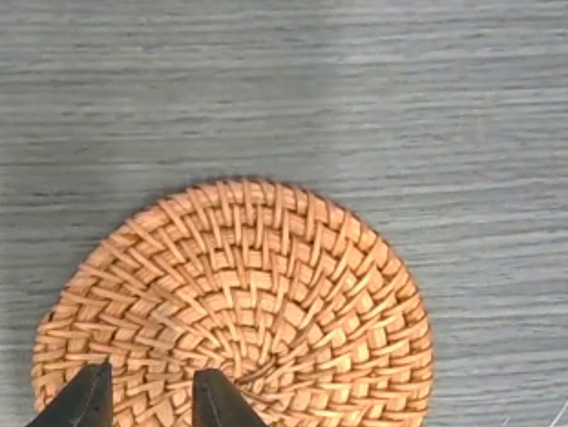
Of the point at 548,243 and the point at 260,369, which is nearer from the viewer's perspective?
the point at 260,369

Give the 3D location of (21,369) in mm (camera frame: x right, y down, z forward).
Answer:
(-65, 38, 167)

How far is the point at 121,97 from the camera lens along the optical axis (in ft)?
0.552

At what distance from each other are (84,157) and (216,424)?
86mm

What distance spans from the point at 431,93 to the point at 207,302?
2.91 inches

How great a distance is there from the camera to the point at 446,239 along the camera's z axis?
0.622ft

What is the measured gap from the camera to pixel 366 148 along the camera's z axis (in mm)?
183

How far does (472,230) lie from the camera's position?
191mm

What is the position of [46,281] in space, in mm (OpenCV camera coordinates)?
(-57, 16, 167)

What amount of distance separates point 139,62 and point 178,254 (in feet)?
0.149

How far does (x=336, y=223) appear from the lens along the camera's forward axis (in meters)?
0.178

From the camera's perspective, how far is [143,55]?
16.9 cm

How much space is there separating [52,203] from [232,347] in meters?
0.056

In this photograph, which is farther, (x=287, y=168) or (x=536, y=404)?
(x=536, y=404)

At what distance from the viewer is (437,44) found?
0.606 feet

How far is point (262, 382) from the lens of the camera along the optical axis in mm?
175

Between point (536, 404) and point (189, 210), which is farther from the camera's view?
point (536, 404)

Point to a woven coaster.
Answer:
(236, 362)
